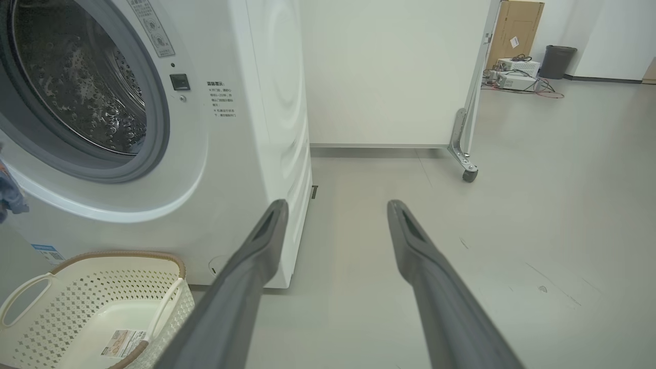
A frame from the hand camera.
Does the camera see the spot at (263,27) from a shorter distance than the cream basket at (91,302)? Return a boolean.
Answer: true
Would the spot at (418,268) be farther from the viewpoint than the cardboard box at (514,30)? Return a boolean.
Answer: false
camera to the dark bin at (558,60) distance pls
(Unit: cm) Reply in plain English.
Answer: The dark bin at (558,60) sits about 291.7 cm away.
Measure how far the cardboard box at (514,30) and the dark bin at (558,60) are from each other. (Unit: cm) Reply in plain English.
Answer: About 68.1 cm.
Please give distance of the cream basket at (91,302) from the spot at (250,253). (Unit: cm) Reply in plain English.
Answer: It comes to 71.9 cm.
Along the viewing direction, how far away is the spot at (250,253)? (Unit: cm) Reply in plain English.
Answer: I'd estimate 8.2 cm.
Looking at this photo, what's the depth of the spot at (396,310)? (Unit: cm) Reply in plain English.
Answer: The depth is 56.4 cm.
